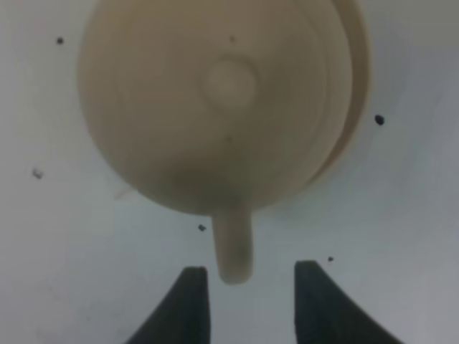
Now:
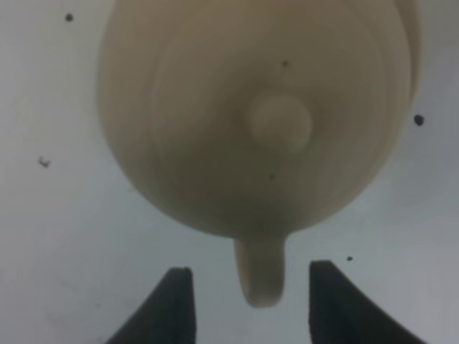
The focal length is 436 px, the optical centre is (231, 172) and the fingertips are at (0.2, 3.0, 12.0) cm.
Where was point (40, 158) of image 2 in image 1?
[34, 169]
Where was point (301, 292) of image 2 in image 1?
[289, 296]
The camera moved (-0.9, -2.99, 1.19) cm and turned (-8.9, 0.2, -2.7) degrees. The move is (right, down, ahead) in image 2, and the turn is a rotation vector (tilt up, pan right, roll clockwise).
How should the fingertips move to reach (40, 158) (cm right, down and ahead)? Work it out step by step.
In image 1: (34, 169)
Lens distortion: small
Without the rotation = (34, 169) rotated by (8.9, -0.2, 2.7) degrees = (31, 91)
Disparity in y = 91 − 158 = -67 px
Pixels from centre = 91 − 172 = -81 px
Depth = (focal length × move down − pixels from centre × move ahead) / disparity = (436 × (-2.99) − (-81) × 1.19) / (-67) = (-1303.64 − (-96.39)) / (-67) = -1207.25 / (-67) = 18.0 cm
Right of the camera = (x − centre x) × depth / focal length = (40 − 231) × 18.0 / 436 = -7.9 cm
Down from the camera = (y − centre y) × depth / focal length = (158 − 172) × 18.0 / 436 = -0.6 cm
Offset = (right, down, depth) − fingertips = (-7.9, -0.6, 18.0) − (0.2, 3.0, 12.0) = (-8.1, -3.6, 6.0) cm
Between the fingers? no
